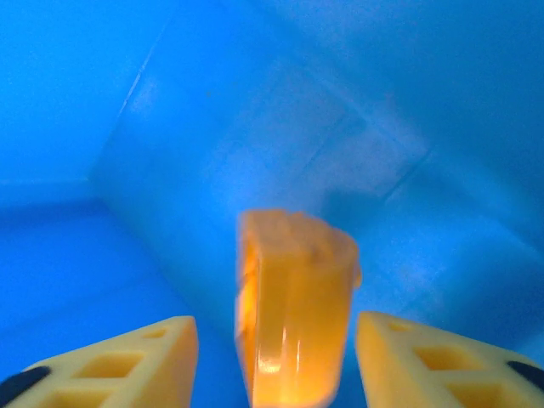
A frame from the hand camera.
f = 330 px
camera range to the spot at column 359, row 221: 0.134 m.
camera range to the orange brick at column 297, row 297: 0.090 m.
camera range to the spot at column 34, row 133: 0.162 m.
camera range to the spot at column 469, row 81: 0.114 m.
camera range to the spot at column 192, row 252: 0.171 m.
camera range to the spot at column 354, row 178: 0.135 m.
